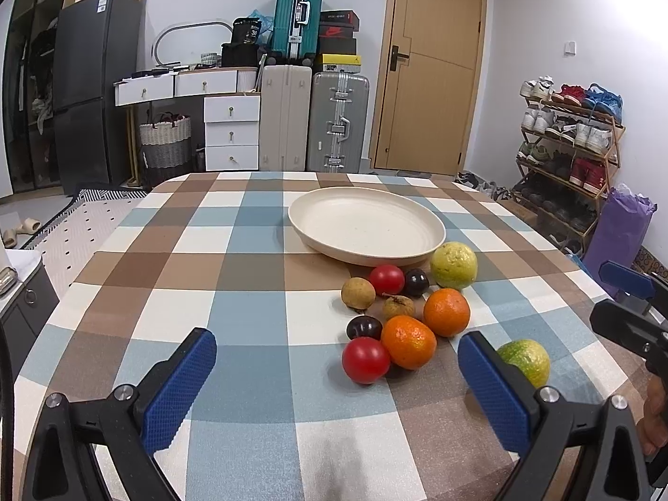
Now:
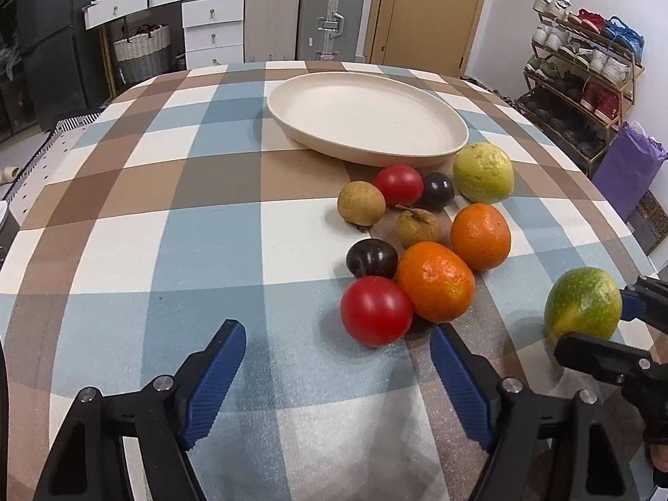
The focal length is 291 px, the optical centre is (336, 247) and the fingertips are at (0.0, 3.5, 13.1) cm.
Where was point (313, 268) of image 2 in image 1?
[323, 336]
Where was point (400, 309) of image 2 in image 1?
[381, 357]
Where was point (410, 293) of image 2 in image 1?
[388, 347]
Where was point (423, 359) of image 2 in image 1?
[401, 395]
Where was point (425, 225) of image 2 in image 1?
[402, 306]
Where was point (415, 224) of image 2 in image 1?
[396, 306]
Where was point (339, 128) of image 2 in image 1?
[343, 237]
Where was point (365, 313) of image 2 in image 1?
[357, 359]
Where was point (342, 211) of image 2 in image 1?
[344, 299]
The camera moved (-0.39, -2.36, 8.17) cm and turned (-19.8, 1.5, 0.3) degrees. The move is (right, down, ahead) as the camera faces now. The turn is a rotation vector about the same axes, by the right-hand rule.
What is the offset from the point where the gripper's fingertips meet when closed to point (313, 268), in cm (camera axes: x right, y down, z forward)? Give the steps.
Match in image 1: (323, 336)
Lens distortion: too large to triangulate
Depth ≈ 18.7 cm
Right of the camera = (x − centre x) × depth / focal length = (313 − 336) × 18.7 / 291 = -1.5 cm
Down from the camera = (y − centre y) × depth / focal length = (268 − 247) × 18.7 / 291 = 1.3 cm
Offset = (right, down, depth) − fingertips = (-1.5, 1.3, 18.7) − (0.0, 3.5, 13.1) = (-1.5, -2.2, 5.6) cm
Between the fingers? no
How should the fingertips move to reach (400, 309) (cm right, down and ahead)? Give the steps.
Match in image 1: (381, 357)
Lens distortion: too large to triangulate
Depth ≈ 13.6 cm
Right of the camera = (x − centre x) × depth / focal length = (400 − 336) × 13.6 / 291 = 3.0 cm
Down from the camera = (y − centre y) × depth / focal length = (309 − 247) × 13.6 / 291 = 2.9 cm
Offset = (right, down, depth) − fingertips = (3.0, 2.9, 13.6) − (0.0, 3.5, 13.1) = (3.0, -0.6, 0.5) cm
Between the fingers? maybe
